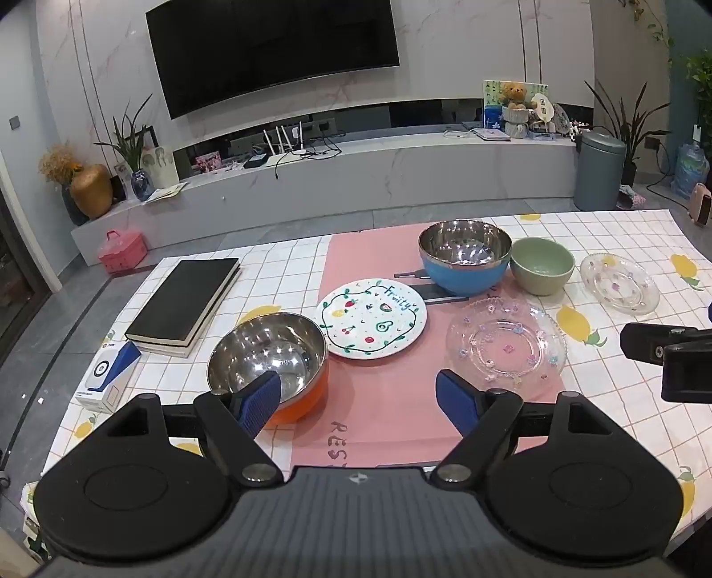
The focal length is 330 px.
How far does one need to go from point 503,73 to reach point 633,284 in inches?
57.75

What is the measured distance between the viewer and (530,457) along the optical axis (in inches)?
2.37

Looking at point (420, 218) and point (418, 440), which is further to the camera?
point (420, 218)

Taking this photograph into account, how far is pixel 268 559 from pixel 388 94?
173.6cm

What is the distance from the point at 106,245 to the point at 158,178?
499 mm

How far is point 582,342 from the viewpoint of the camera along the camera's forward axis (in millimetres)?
337

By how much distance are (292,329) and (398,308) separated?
0.145 m

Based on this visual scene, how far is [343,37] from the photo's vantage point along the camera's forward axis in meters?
1.149

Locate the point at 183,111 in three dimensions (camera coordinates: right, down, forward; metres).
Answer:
(-0.889, -0.952, 1.338)

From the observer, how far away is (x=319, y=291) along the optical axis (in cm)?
48.7

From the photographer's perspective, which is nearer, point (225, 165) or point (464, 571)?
point (464, 571)

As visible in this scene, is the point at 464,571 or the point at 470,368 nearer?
the point at 464,571

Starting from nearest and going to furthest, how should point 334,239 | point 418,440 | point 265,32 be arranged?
point 418,440
point 334,239
point 265,32

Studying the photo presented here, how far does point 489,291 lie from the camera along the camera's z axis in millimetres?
432

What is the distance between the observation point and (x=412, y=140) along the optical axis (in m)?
1.445

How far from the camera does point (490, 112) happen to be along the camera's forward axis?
1415mm

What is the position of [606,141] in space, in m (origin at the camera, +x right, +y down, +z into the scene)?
(1.146, -0.717, 1.072)

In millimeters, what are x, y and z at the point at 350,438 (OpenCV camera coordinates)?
(-6, 137, 302)

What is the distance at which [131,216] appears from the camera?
1.551 meters

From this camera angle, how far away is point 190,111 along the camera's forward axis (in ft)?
4.417

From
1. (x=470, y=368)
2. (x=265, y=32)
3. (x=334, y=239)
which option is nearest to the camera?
(x=470, y=368)

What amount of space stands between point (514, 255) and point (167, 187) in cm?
182.0

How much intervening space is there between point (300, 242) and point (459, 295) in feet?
1.063
